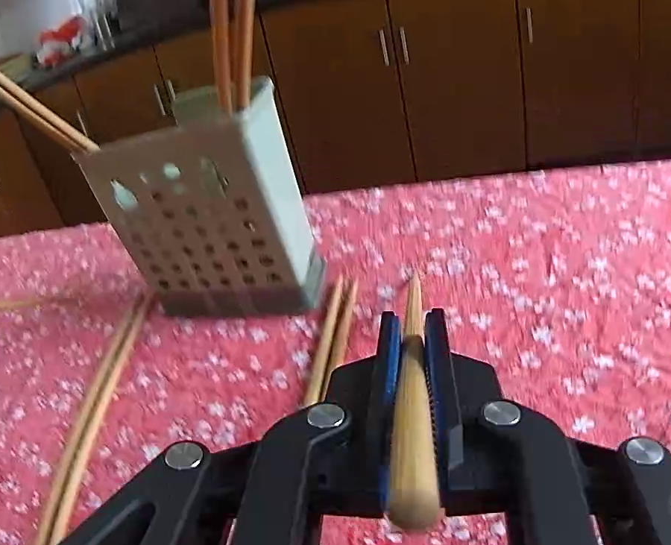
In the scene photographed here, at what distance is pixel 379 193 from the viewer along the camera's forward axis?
0.41m

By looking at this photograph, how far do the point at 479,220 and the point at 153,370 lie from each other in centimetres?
26.8

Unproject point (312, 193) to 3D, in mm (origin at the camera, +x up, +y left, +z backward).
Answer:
(272, 84, -1586)

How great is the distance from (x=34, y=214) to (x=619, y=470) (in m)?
2.06

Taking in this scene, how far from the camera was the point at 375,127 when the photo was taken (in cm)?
140.0

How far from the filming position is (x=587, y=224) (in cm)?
30.8

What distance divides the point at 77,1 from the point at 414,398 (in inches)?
96.15

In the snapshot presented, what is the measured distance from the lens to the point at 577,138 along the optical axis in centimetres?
133.2

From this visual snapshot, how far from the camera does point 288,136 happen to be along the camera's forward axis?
4.747 ft

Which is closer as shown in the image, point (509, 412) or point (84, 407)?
point (509, 412)

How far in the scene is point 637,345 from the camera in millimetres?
219

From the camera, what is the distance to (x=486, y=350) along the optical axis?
0.25 m

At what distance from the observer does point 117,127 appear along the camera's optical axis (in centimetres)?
148.0

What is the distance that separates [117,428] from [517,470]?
0.898 feet

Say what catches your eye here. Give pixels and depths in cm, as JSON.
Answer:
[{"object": "holder", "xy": [212, 225], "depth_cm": 27.5}]

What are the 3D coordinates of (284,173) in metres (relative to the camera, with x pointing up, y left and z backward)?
(0.060, 0.032, -0.277)

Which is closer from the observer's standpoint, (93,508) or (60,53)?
(93,508)

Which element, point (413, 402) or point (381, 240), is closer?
point (413, 402)
